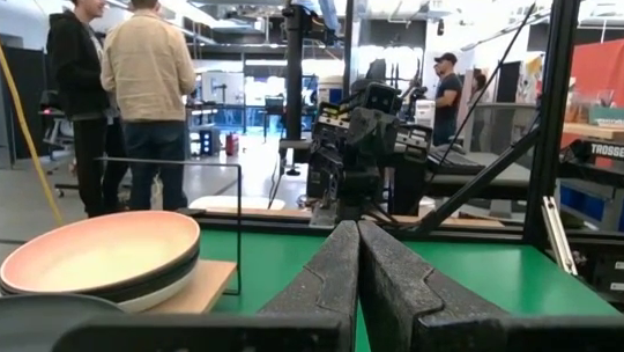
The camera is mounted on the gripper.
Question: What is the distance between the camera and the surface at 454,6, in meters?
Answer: 5.009 meters.

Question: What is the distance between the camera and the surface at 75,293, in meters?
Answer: 0.305 meters.

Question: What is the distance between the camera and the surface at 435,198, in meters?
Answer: 1.134 meters.

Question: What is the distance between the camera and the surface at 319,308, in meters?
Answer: 0.060 meters.

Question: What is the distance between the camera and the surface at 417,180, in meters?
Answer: 1.079 meters.

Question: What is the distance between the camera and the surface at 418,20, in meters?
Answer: 5.171 meters.

